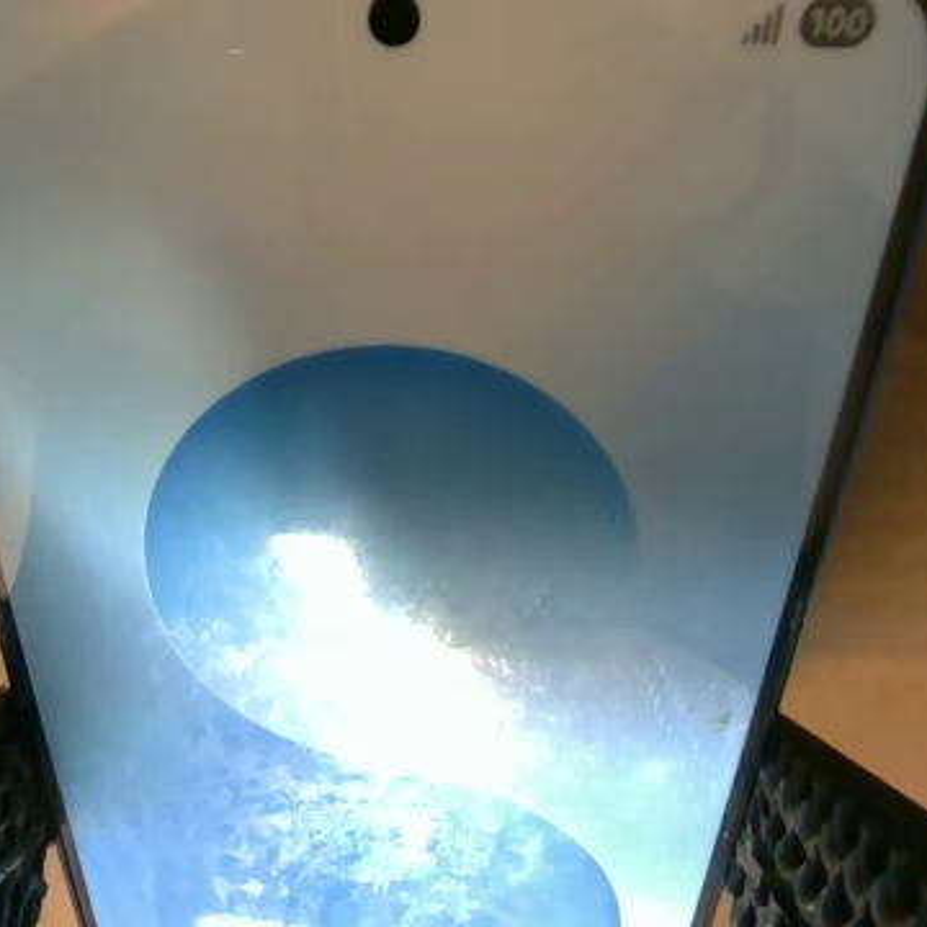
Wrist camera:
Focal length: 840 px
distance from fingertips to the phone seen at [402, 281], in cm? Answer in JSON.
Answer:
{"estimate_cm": 6}
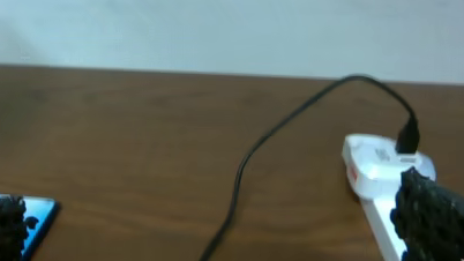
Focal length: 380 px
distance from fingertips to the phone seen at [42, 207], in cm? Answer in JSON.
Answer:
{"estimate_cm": 30}
